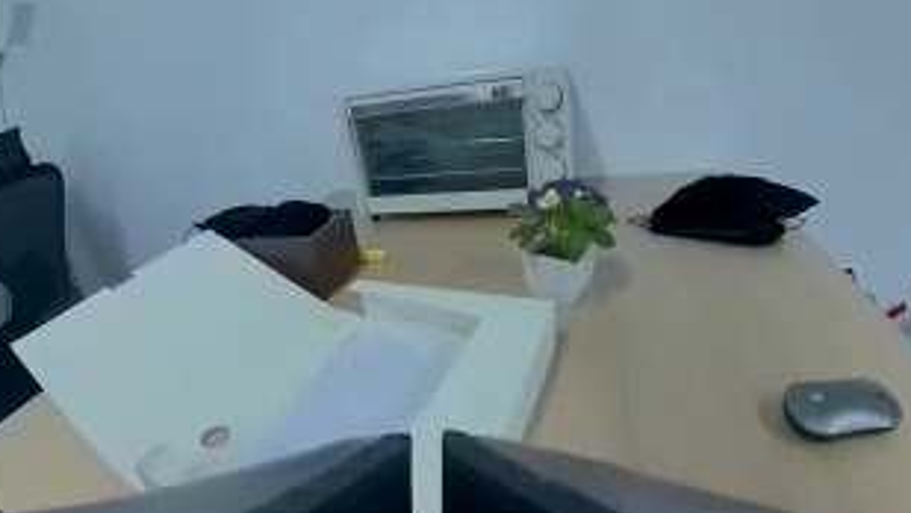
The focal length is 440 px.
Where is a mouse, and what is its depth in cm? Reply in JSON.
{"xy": [824, 408], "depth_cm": 26.3}
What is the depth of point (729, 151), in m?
0.869
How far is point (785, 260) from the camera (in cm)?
51.4
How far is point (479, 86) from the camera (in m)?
0.722
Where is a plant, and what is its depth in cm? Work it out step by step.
Pixel: (567, 219)
Opposite edges: (561, 181), (561, 257)
Size in the image = 257 - 181 = 76 px
True size ≈ 8.5 cm
Depth = focal length * true size / size in the image = 440 * 8.5 / 76 = 49.2 cm
